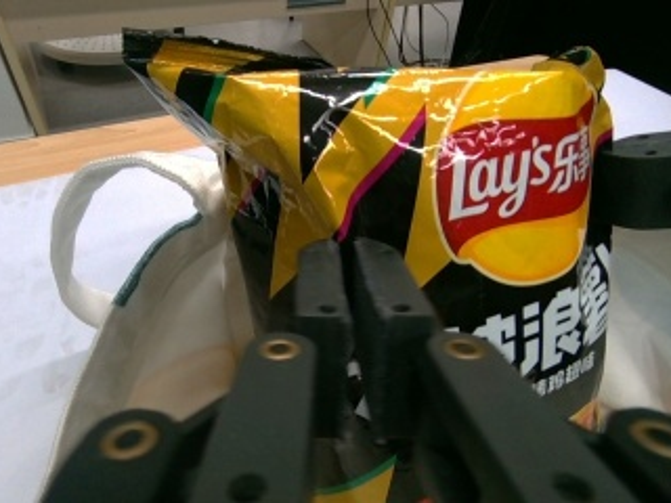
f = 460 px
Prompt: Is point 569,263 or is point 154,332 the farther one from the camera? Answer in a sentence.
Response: That would be point 154,332.

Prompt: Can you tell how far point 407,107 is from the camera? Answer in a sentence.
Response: It's about 10.3 centimeters away.

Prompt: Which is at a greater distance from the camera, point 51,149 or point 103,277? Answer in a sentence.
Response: Point 51,149, it's more distant.

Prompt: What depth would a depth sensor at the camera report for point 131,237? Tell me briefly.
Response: Roughly 29.9 centimeters from the viewpoint.

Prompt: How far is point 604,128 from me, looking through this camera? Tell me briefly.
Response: Roughly 14.0 centimeters.

